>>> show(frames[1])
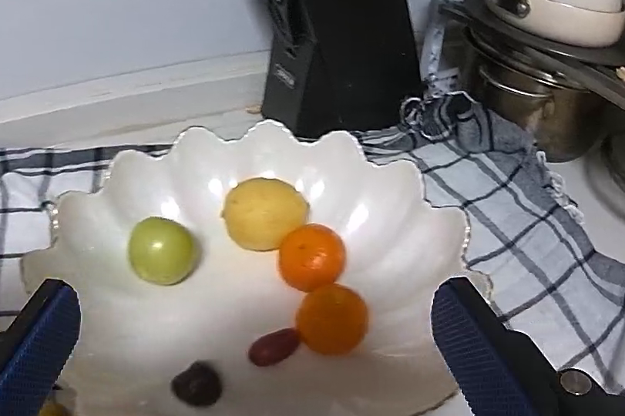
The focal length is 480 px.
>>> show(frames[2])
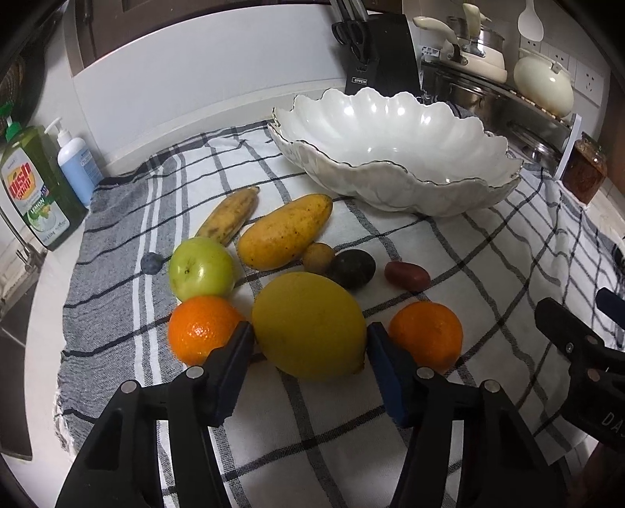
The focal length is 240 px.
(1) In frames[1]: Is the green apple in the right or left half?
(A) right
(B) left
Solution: B
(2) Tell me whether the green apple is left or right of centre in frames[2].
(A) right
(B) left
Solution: B
